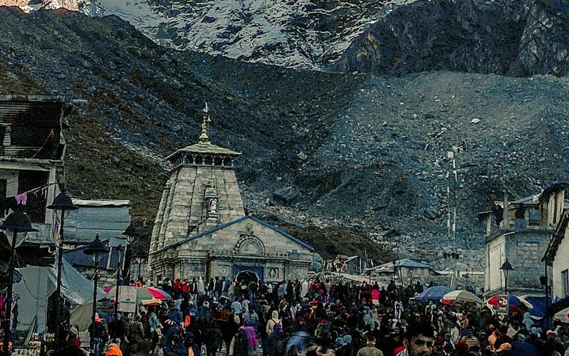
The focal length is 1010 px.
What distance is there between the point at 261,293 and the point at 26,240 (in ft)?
39.8

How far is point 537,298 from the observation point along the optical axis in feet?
115

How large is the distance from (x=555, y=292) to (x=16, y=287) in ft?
64.1

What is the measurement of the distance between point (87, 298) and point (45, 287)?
5.10 feet

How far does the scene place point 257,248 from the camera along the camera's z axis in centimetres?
5425

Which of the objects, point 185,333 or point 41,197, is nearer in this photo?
point 185,333

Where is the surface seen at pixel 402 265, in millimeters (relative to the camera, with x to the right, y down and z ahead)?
(6223, 4603, 53188)

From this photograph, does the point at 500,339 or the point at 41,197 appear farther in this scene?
the point at 41,197

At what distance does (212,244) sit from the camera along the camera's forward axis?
5423 centimetres

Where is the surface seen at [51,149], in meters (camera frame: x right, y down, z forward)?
(-7.38, -0.90, 32.12)

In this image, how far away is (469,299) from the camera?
35337 mm

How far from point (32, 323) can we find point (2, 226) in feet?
33.1

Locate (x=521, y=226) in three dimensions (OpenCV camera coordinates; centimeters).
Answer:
(1089, 224, 4611)

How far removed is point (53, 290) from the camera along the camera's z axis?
1133 inches

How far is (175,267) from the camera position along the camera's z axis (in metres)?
54.8

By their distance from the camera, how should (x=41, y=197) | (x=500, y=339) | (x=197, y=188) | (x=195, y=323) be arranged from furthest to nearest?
(x=197, y=188)
(x=41, y=197)
(x=195, y=323)
(x=500, y=339)

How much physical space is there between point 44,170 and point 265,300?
28.1ft

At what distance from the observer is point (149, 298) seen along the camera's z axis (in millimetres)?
29726

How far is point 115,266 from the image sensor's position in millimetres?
40994

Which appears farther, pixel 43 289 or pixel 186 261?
pixel 186 261

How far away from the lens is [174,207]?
2489 inches

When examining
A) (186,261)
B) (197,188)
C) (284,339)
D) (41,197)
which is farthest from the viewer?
(197,188)

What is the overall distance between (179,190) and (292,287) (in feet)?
81.2
